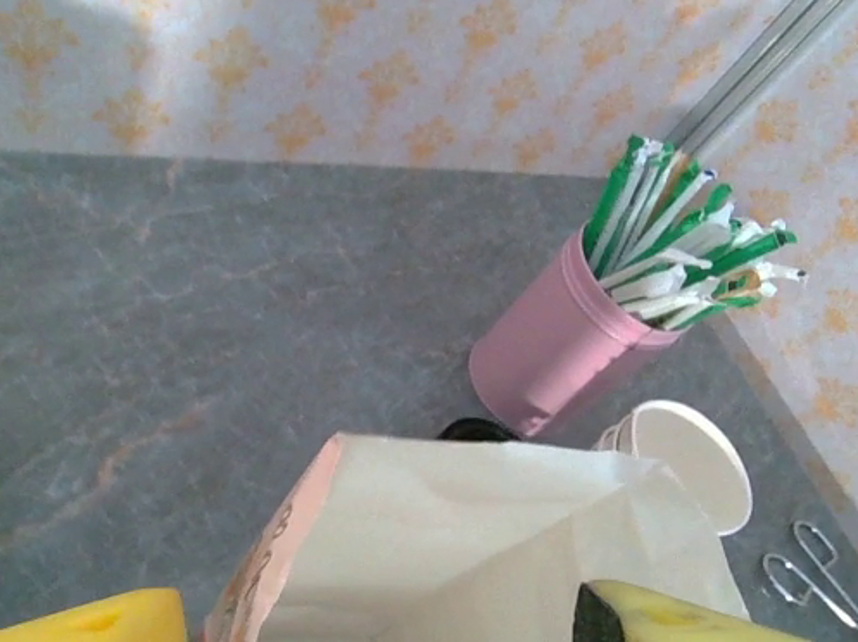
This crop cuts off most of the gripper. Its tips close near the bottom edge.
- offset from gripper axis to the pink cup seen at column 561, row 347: 5 inches right, 5 inches down
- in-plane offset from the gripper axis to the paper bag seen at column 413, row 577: 1 inch right, 6 inches down
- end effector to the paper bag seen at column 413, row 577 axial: 7 inches
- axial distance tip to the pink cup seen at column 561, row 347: 15 inches
